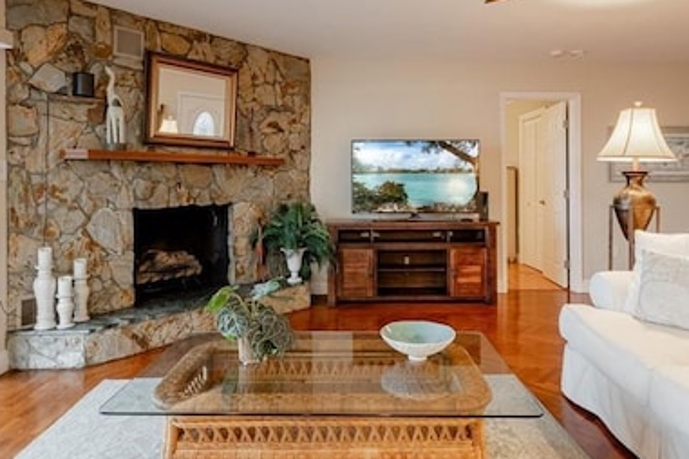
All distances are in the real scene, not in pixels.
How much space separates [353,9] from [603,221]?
3.28 metres

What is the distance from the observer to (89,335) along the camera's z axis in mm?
3075

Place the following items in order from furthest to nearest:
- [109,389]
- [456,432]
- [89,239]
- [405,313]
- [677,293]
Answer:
[405,313] → [89,239] → [109,389] → [677,293] → [456,432]

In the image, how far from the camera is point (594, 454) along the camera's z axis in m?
2.15

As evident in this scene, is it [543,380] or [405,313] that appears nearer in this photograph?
[543,380]

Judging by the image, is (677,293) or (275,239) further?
(275,239)

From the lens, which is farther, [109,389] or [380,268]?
[380,268]

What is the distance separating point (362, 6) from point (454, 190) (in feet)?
6.71

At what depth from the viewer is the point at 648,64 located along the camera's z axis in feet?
15.5

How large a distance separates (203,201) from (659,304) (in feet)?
10.1

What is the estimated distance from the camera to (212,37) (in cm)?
390

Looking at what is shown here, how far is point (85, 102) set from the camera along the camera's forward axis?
3221 millimetres

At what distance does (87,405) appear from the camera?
8.55 feet

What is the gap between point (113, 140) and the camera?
10.7ft

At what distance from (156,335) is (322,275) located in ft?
5.61

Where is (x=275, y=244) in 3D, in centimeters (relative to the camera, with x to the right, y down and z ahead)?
(-59, 11, 445)

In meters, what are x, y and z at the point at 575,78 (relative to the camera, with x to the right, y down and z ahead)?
(2.23, -1.47, 4.79)

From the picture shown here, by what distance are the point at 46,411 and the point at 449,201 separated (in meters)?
3.36

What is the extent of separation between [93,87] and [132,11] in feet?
1.99

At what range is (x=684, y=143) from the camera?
485cm

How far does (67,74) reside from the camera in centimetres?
313

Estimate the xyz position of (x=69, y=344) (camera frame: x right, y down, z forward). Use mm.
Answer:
(-1579, 644, 3052)

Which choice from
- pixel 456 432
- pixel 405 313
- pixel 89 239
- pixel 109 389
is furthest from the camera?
pixel 405 313
